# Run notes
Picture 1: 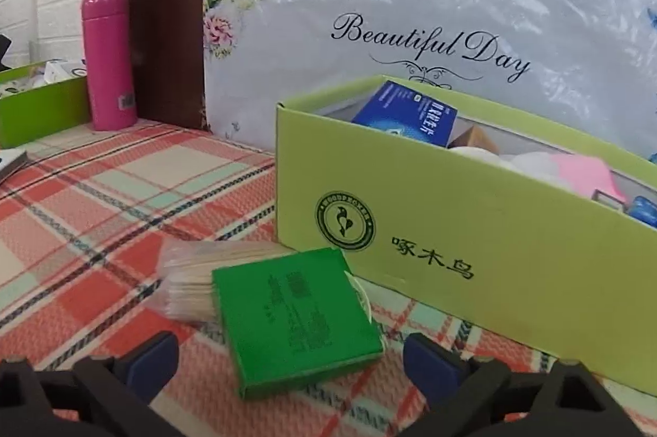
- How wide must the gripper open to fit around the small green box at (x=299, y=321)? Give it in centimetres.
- 6.2 cm
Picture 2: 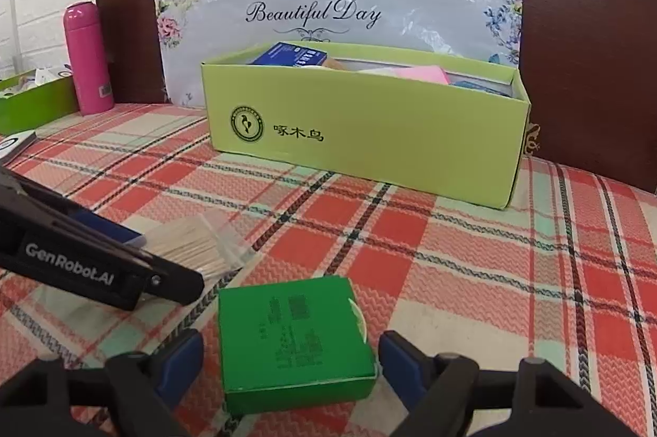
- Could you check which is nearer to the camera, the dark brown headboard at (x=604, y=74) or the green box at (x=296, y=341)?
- The green box
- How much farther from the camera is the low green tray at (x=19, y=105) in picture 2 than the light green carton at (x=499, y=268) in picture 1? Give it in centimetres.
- 32.3 cm
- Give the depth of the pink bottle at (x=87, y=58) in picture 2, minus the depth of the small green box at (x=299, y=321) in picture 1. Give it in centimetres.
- 36.4 cm
